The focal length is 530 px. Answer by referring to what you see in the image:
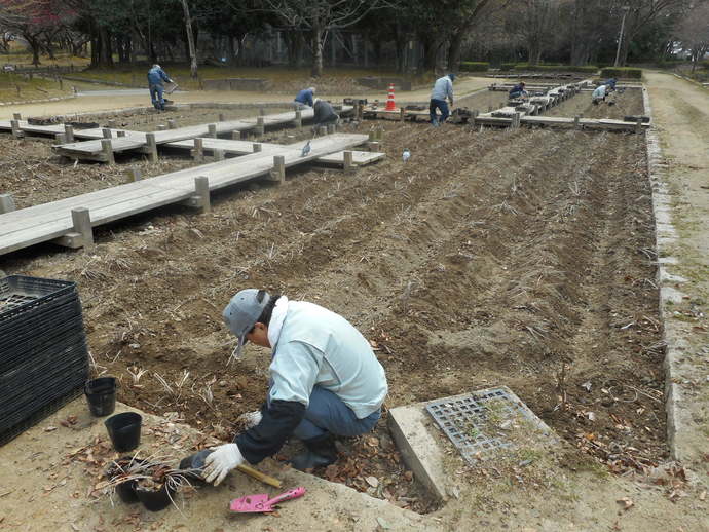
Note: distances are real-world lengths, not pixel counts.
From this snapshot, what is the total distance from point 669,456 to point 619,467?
0.33 m

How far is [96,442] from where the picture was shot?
3.13 m

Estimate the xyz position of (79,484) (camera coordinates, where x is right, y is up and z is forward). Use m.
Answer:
(-1.46, -1.16, 2.83)

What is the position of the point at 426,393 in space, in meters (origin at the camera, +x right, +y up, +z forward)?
(0.51, -0.91, 3.77)

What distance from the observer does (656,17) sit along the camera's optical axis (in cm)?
5438

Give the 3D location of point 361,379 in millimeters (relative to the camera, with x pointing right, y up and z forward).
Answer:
(36, -609, 2852)

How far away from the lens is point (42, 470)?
2922 mm

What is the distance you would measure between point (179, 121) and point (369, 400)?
51.1 feet

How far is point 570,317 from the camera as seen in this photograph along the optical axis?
194 inches

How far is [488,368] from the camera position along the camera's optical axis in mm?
4078

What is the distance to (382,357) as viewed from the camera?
4.21m

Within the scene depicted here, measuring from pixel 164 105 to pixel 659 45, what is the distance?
61269 millimetres

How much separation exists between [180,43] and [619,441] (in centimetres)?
4518

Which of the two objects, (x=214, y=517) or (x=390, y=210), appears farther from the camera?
(x=390, y=210)

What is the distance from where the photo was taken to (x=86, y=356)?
11.8 ft

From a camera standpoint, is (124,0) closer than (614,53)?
Yes

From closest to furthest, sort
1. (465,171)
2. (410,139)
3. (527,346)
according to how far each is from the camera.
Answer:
1. (527,346)
2. (465,171)
3. (410,139)

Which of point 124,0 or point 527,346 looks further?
point 124,0

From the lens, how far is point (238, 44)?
37781 millimetres

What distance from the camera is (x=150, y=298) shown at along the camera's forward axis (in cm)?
506

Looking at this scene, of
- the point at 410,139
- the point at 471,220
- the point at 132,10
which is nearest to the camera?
the point at 471,220

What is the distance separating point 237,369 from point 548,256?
376 centimetres

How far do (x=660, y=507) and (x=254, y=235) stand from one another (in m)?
5.03
